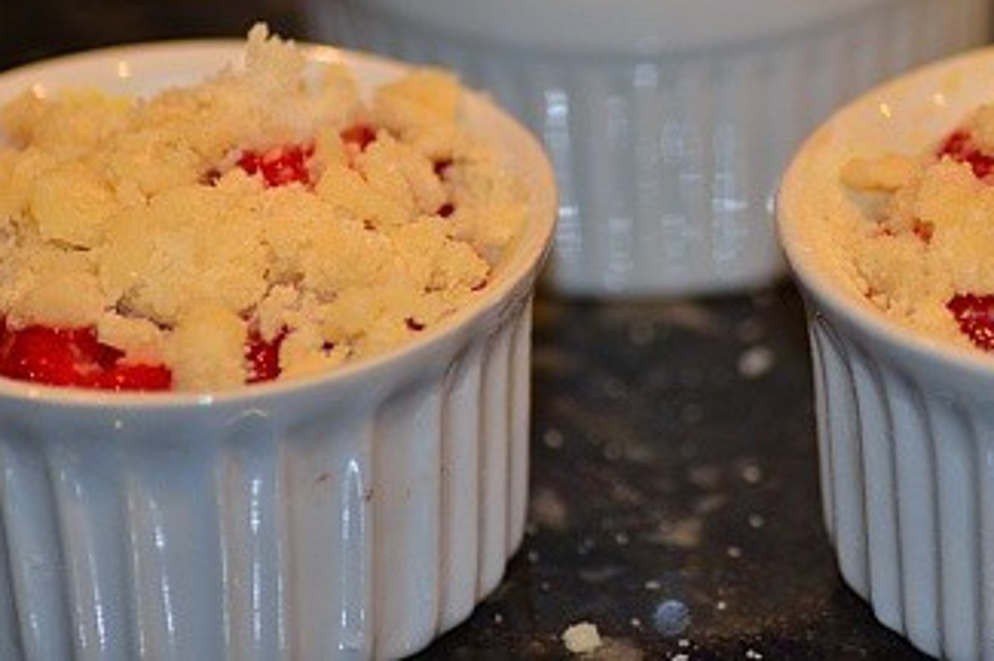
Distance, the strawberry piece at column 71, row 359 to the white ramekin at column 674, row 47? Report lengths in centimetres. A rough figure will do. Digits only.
12
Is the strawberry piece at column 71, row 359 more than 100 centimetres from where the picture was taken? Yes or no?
no
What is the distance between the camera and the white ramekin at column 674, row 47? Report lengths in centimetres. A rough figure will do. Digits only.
61
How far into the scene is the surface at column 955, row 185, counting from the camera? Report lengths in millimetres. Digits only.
536
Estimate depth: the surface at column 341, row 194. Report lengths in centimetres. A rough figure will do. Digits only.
54
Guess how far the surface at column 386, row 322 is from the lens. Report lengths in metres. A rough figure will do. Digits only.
0.52
